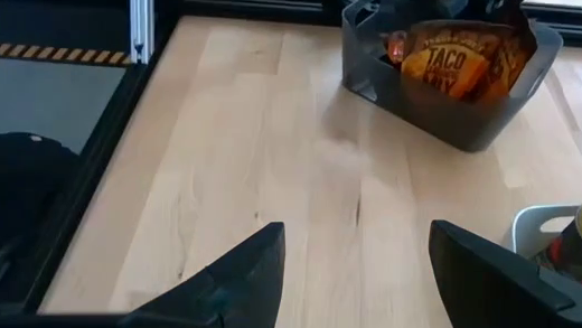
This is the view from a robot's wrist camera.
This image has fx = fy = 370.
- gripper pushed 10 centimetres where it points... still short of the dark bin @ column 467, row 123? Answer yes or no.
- Yes
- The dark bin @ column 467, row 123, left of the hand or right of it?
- For the dark bin @ column 467, row 123, it's right.
